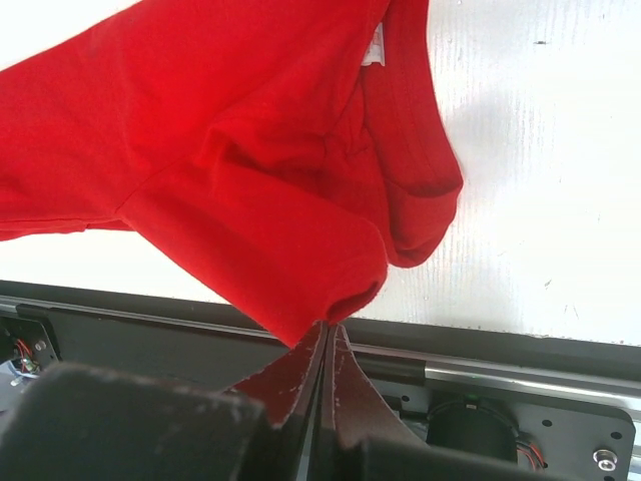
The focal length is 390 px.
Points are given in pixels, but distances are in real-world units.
The distance separating the spot at (253, 156) and the spot at (209, 102) is roughly 5.6 centimetres.
Of the spot at (534, 305) and the spot at (459, 118), the one with the larger depth is the spot at (534, 305).
When the spot at (432, 123) and the spot at (110, 129) are compared by distance to the camera, the closer is the spot at (432, 123).
Seen from the camera, the spot at (253, 156) lies at a depth of 25.5 centimetres.
The distance between the lens and the spot at (167, 90) is 27.9 centimetres.
The spot at (209, 102) is at a depth of 27.2 centimetres.
